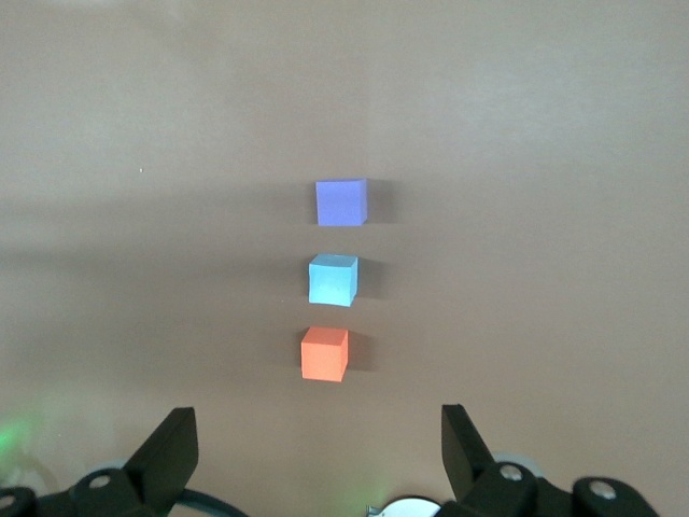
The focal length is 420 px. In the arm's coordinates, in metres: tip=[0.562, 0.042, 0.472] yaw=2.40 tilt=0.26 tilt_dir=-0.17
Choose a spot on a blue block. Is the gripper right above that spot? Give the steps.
Blue block: at (340, 198)
Where the gripper would land: (406, 220)
Error right in the picture ~ -0.085 m
Error up in the picture ~ 0.038 m
Picture right, in the arm's axes = (cos(yaw), sin(yaw)) = (cos(2.40), sin(2.40)) = (-0.737, 0.675)
Picture up, in the arm's axes = (-sin(yaw), cos(yaw)) = (-0.675, -0.737)
Move = error right * picture right + error up * picture up = -0.085 * (-0.737, 0.675) + 0.038 * (-0.675, -0.737) = (0.037, -0.085) m
Goal = tip + move = (0.562, 0.042) + (0.037, -0.085) = (0.599, -0.043) m
Distance to move = sqrt(0.037**2 + (-0.085)**2) = 0.093 m
Lined up (within 0.02 m)? 0.093 >= 0.02, so no
